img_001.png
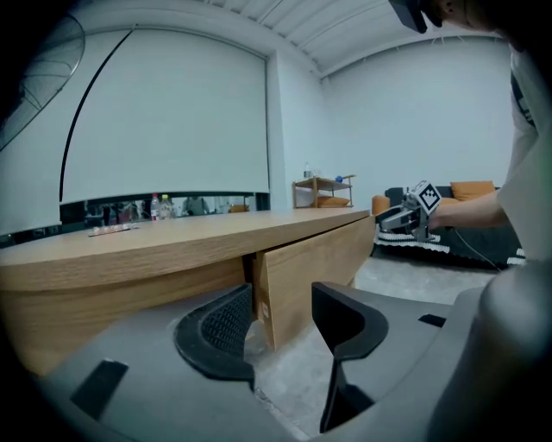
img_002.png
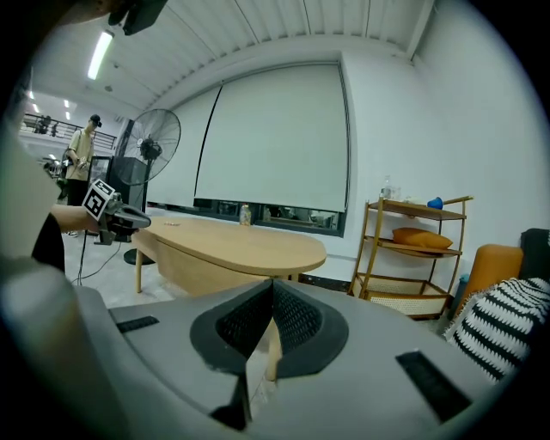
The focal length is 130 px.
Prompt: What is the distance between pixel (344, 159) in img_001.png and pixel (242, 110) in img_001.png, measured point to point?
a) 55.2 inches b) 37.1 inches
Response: a)

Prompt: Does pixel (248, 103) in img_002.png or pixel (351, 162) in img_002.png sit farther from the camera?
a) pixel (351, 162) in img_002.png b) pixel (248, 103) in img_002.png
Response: b)

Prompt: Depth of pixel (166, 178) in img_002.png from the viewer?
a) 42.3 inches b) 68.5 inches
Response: b)

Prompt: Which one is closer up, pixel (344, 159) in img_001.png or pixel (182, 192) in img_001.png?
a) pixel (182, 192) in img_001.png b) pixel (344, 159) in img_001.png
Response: a)

